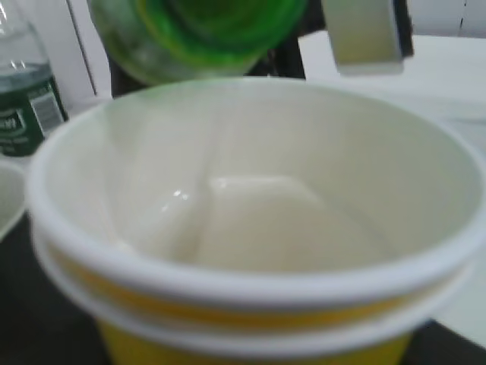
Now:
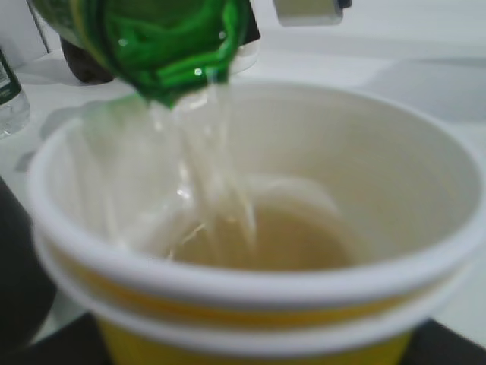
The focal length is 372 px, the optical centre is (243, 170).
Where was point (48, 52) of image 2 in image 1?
[96, 94]
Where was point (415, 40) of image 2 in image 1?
[452, 99]
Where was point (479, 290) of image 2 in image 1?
out of view
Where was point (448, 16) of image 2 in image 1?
[483, 76]
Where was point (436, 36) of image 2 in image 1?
[472, 97]
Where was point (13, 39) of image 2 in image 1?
[65, 82]
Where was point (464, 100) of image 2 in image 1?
out of view
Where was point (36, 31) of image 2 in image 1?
[86, 75]
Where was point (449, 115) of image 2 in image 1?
out of view
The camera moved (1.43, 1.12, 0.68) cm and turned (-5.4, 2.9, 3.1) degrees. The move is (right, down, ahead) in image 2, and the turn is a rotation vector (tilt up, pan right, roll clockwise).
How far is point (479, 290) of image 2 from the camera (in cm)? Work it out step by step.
Match in image 1: out of view, so can't triangulate
Depth ≈ 15.5 cm
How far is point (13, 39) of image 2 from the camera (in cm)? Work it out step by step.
Match in image 1: (65, 82)
Lens distortion: small
Without the rotation = (65, 82) rotated by (5.4, -2.9, -3.1) degrees = (30, 52)
Parallax in x = 30 − 13 = 17 px
Pixels from centre = 30 − 243 = -213 px
Depth = (focal length × move right − pixels from centre × move ahead) ÷ parallax = (372 × 1.43 − (-213) × 0.68) ÷ 17 = (531.96 − (-144.84)) ÷ 17 = 676.8 ÷ 17 = 39.8 cm
